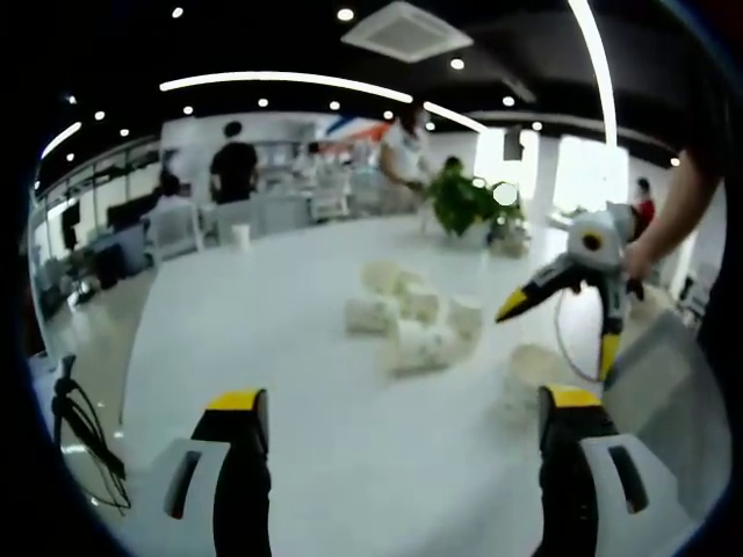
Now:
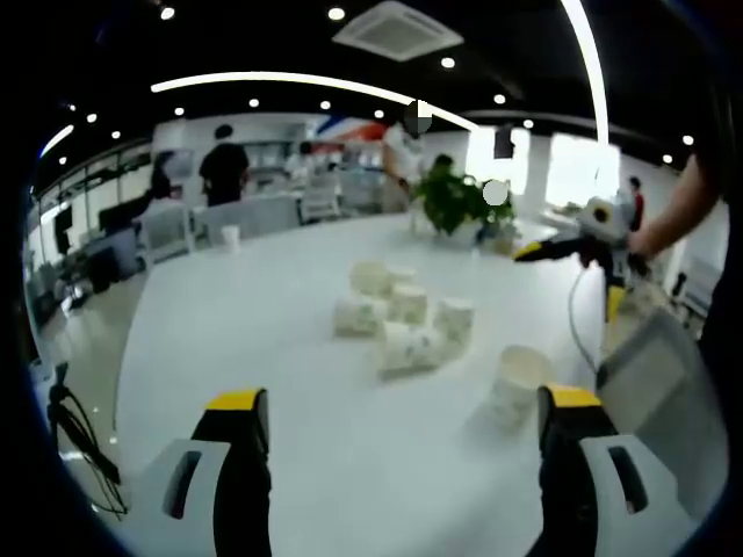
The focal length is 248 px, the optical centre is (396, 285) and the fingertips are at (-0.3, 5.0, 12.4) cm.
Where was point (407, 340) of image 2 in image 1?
[420, 339]
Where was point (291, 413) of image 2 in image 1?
[300, 410]
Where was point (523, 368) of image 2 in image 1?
[534, 367]
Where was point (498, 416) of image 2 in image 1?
[509, 414]
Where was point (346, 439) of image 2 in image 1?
[356, 436]
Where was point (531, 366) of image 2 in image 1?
[542, 364]
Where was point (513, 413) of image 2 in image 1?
[524, 412]
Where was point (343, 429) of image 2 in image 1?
[353, 427]
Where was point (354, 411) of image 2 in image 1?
[365, 408]
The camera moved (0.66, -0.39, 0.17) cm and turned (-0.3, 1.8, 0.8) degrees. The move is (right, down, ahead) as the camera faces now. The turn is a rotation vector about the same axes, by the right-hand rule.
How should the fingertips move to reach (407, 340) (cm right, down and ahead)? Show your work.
In image 1: (420, 339)
Lens distortion: small
With the camera's turn undone = (420, 339) rotated by (0.3, -1.8, -0.8) degrees = (413, 337)
Parallax in x = 413 − 407 = 6 px, too small to triangulate
Depth ≈ 31.3 cm
Right of the camera ≈ 1.4 cm
Down from the camera ≈ 7.1 cm
From the fingertips = (right, down, depth) − fingertips = (1.4, 7.1, 31.3) − (-0.3, 5.0, 12.4) = (1.7, 2.1, 18.9) cm
Is that point where the fingertips would close? no
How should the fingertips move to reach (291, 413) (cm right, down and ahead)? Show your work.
In image 1: (300, 410)
Lens distortion: too large to triangulate
Depth ≈ 25.1 cm
Right of the camera ≈ -12.7 cm
Down from the camera ≈ 15.5 cm
From the fingertips = (right, down, depth) − fingertips = (-12.7, 15.5, 25.1) − (-0.3, 5.0, 12.4) = (-12.4, 10.5, 12.7) cm
Is that point where the fingertips would close? no
